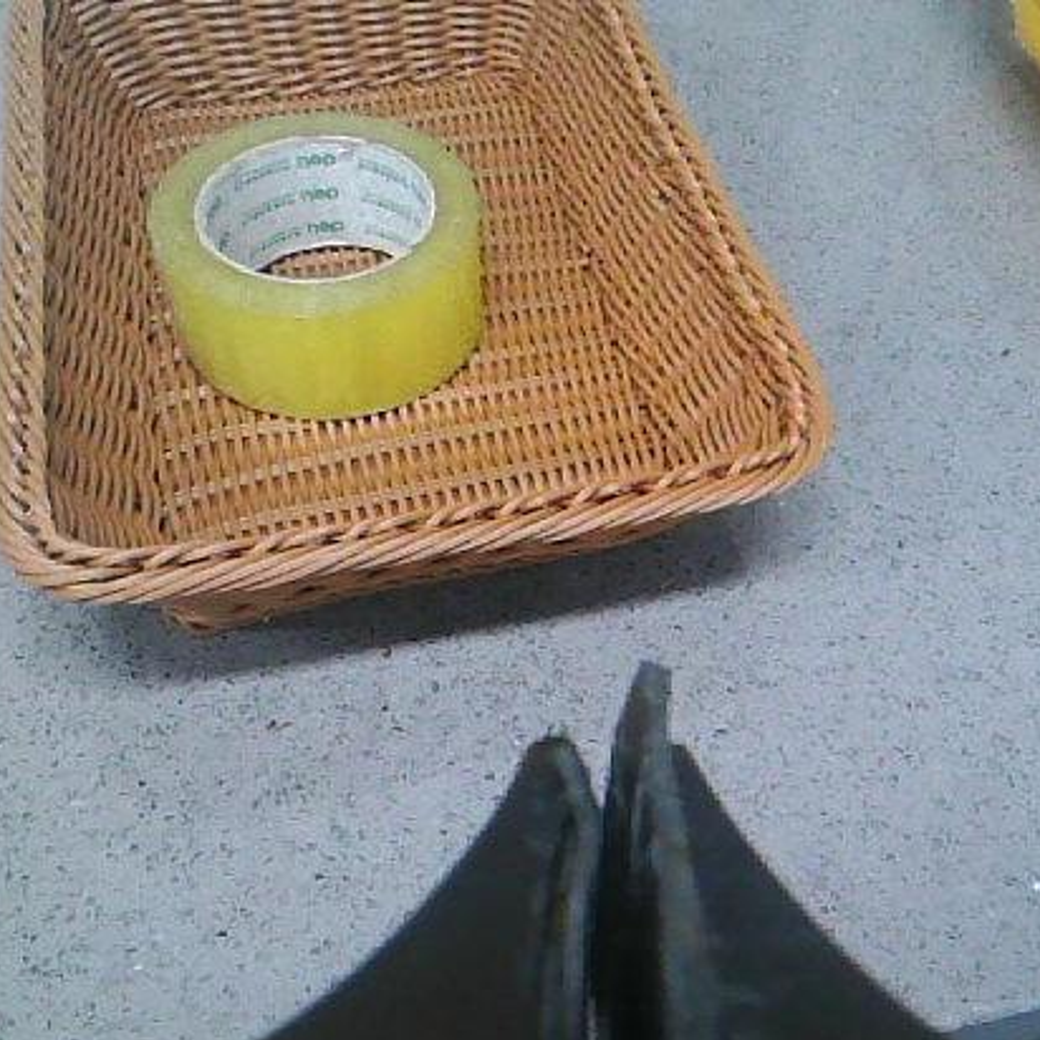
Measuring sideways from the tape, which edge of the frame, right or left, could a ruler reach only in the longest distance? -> Right
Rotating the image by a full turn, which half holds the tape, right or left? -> Left
